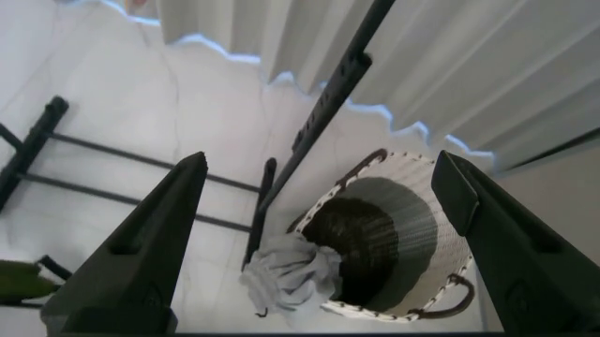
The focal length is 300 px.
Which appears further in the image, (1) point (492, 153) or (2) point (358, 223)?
(1) point (492, 153)

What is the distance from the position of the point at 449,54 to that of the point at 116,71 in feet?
3.927

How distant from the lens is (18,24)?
1065mm

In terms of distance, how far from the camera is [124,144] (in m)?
1.006

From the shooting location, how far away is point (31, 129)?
910 mm

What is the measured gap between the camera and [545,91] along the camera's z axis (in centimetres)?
110.9

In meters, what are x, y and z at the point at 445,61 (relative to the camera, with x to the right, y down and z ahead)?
(0.528, -0.385, 1.075)

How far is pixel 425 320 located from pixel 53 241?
1204mm

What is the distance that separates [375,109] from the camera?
1.378 meters

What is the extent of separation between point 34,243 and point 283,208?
0.726 m

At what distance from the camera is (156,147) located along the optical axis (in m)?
1.033

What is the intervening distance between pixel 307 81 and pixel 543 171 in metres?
0.946

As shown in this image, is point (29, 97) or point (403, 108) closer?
point (29, 97)

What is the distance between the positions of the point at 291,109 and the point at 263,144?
20.9 cm

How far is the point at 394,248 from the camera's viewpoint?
0.991 m

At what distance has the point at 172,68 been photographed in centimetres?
117.6

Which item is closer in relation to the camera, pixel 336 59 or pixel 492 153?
pixel 336 59

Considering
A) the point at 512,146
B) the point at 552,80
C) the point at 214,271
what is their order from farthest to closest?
the point at 512,146 → the point at 552,80 → the point at 214,271

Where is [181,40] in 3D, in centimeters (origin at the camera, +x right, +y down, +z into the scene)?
(-47.4, -52.4, 122.9)

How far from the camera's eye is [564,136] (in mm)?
1177

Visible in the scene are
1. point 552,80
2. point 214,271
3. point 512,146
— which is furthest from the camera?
point 512,146

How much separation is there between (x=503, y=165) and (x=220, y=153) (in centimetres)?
130.4

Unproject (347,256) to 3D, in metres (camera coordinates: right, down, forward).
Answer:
(0.171, 0.304, 1.050)
